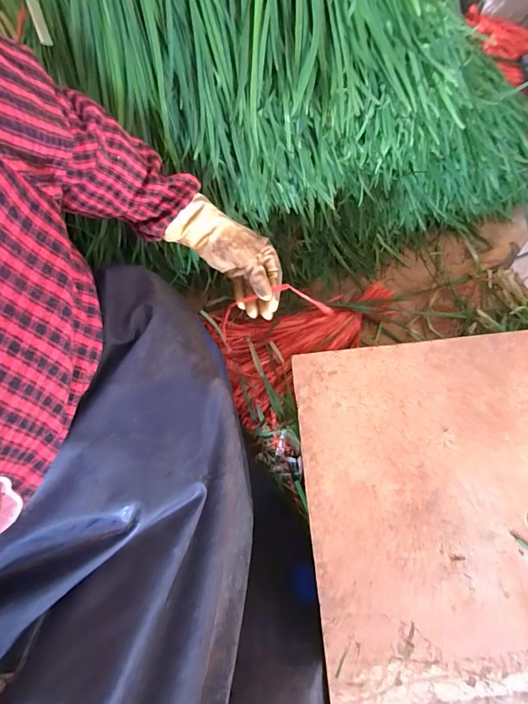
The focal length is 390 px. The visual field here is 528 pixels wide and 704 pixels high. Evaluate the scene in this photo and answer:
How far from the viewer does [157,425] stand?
0.34 m

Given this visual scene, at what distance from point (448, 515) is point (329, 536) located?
0.470 feet

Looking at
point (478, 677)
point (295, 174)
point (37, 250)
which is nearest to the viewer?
point (37, 250)

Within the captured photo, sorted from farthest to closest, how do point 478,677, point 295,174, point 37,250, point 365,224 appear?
point 365,224
point 295,174
point 478,677
point 37,250

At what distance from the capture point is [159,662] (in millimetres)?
310

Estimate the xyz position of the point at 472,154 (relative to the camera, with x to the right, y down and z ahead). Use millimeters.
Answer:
(362, -344, 613)

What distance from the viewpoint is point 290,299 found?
2.503 feet

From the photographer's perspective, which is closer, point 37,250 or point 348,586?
point 37,250

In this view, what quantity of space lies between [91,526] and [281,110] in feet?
1.69

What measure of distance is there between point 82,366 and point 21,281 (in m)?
0.08

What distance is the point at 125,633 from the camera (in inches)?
11.91

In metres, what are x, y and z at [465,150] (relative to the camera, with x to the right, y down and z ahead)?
(0.345, -0.345, 0.605)

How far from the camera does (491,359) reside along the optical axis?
1.551ft

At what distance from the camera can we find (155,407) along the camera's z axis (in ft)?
1.11

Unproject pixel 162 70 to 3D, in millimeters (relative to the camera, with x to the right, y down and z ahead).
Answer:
(-131, -373, 492)

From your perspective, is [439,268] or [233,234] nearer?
[233,234]

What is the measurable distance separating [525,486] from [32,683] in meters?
0.50

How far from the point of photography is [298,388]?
48.8 cm

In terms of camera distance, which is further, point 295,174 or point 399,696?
point 295,174

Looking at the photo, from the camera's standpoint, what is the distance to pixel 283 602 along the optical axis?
521mm

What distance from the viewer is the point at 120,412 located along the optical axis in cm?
32.1

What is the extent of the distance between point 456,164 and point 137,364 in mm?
606

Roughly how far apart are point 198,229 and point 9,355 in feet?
0.95
